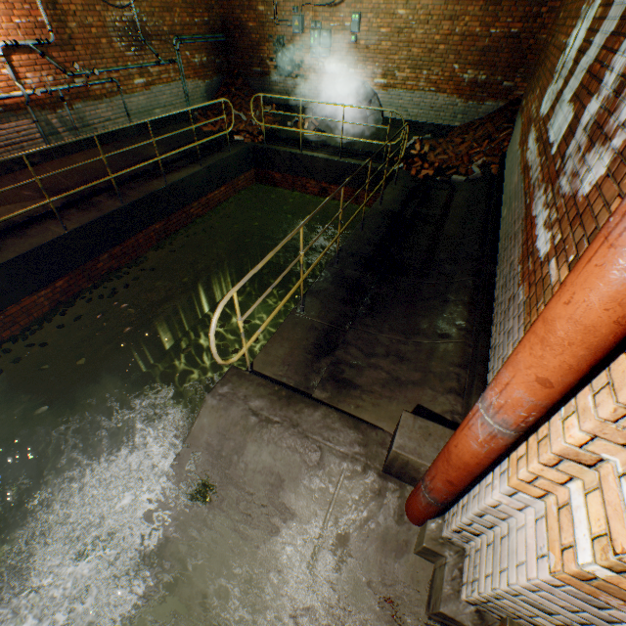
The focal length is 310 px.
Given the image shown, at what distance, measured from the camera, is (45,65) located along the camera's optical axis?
255 inches

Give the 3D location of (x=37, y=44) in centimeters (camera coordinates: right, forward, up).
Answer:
(-547, 621, 533)

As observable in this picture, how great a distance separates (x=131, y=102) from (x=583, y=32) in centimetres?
948

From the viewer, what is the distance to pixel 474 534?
1951mm

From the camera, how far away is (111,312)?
7121 mm

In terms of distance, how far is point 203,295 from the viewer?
393 inches

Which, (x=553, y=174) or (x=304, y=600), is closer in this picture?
(x=304, y=600)

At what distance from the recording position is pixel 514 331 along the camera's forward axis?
2.47 meters

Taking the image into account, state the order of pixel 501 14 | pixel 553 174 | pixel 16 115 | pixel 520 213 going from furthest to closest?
1. pixel 501 14
2. pixel 16 115
3. pixel 520 213
4. pixel 553 174

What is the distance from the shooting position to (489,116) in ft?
27.5

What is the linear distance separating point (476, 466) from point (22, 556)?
882 centimetres

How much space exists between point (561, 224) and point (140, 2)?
1078 cm

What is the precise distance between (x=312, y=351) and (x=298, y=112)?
9988mm

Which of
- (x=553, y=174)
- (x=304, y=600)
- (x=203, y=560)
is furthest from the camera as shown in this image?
(x=553, y=174)

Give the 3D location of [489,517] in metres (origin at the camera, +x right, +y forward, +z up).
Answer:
(0.98, 1.74, -1.14)

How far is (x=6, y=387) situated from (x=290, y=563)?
6.33 m

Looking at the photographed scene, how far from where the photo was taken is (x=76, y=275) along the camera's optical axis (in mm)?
6172

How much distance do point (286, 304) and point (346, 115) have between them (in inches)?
259

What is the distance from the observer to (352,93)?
9523 mm

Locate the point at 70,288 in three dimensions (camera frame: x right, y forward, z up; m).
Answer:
(-4.75, 6.14, 0.49)

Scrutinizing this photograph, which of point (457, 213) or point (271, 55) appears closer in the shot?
point (457, 213)

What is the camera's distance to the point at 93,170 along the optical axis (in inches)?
288

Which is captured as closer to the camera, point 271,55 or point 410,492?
point 410,492
